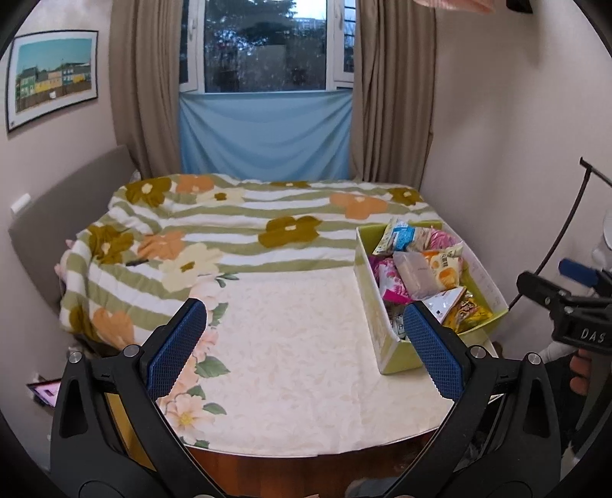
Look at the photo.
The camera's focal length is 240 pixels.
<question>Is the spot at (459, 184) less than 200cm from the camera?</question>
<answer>Yes.</answer>
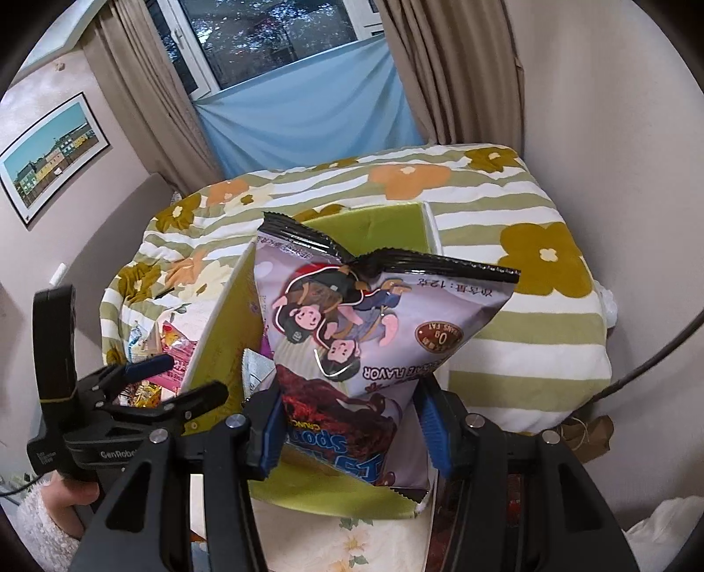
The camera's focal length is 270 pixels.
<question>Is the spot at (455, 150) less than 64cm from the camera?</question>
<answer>No.</answer>
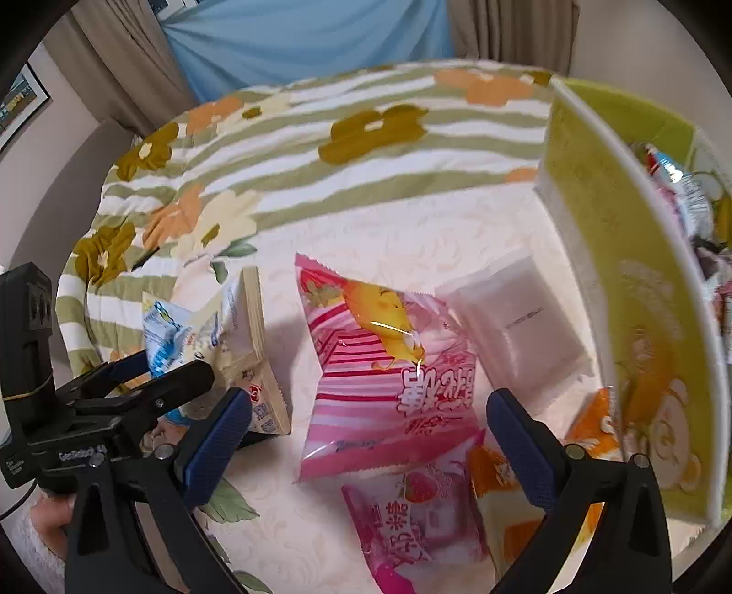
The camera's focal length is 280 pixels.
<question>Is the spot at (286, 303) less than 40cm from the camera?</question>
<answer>Yes.</answer>
